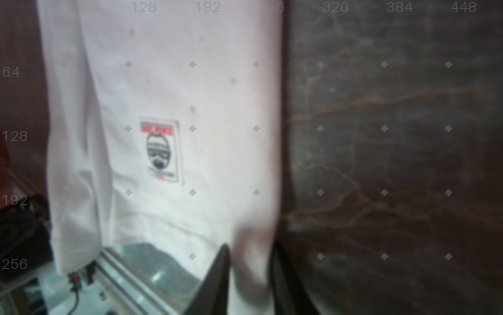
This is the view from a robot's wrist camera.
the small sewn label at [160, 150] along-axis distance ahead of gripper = 4.1 cm
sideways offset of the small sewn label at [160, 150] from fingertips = Left: 5.5 cm
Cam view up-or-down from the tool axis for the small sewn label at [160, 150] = Up
